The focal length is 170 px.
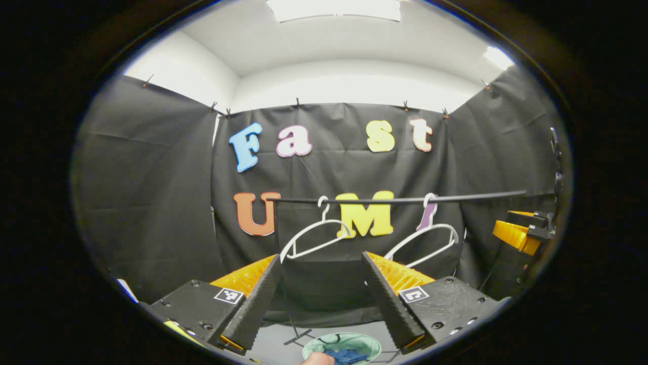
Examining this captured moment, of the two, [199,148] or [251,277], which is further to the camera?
[199,148]

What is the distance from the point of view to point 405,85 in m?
1.336

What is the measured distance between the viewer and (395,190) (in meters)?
0.881

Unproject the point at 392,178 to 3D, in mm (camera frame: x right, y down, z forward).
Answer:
(412, -44, 899)

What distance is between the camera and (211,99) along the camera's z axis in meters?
1.159

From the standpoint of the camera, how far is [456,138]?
846 millimetres

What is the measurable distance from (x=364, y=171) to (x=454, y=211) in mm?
673

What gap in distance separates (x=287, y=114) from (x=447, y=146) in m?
1.174

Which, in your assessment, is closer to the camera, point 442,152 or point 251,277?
point 251,277

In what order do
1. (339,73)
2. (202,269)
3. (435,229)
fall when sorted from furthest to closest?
(339,73)
(435,229)
(202,269)

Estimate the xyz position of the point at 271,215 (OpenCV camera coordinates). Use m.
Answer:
(-0.293, 0.201, 0.881)

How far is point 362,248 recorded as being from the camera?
80.8 centimetres

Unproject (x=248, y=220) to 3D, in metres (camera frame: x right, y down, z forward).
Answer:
(-0.441, 0.241, 0.877)

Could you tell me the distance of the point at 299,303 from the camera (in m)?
0.767

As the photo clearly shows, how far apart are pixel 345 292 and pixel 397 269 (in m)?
0.944

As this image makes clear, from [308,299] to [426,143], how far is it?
138.8 centimetres

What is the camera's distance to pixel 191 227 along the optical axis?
24.36 inches

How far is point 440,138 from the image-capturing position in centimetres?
91.4

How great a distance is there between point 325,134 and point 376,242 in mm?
773

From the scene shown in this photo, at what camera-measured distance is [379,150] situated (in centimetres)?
91.2

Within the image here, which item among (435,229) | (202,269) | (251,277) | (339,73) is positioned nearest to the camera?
(251,277)

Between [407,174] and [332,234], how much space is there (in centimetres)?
59.4

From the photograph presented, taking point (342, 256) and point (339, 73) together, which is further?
point (339, 73)
